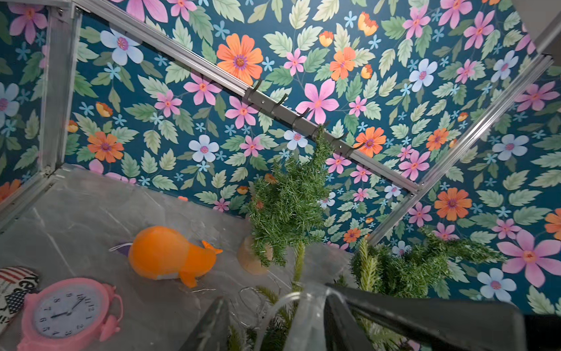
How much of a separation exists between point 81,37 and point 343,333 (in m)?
0.714

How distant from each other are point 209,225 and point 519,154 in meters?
1.002

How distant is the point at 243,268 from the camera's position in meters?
0.648

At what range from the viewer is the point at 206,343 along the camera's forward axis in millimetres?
64

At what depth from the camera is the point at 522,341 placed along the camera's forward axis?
0.092 m

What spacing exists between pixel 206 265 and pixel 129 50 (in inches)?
20.16

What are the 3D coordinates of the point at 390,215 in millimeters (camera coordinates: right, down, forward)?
(500, 172, 1015)

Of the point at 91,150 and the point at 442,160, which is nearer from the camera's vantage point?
the point at 91,150

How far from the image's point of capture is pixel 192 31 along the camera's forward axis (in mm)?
535

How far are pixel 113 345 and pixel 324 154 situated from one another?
20.75 inches

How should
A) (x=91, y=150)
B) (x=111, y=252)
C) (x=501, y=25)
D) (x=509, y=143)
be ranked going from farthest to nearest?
1. (x=509, y=143)
2. (x=501, y=25)
3. (x=91, y=150)
4. (x=111, y=252)

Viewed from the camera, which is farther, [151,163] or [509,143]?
[509,143]

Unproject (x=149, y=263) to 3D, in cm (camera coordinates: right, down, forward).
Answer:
(-26.5, 16.6, 44.5)

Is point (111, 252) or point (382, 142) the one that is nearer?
point (111, 252)

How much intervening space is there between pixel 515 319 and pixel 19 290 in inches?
22.90

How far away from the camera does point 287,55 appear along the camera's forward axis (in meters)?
0.598

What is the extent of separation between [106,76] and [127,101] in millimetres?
62

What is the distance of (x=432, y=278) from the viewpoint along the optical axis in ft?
1.676

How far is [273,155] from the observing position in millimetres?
746

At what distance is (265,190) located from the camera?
59.9 centimetres

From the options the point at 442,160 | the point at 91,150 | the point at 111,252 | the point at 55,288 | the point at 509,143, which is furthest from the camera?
the point at 442,160

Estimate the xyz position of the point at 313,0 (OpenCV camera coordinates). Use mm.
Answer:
(80, -396, 548)

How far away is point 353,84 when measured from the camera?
26.43 inches
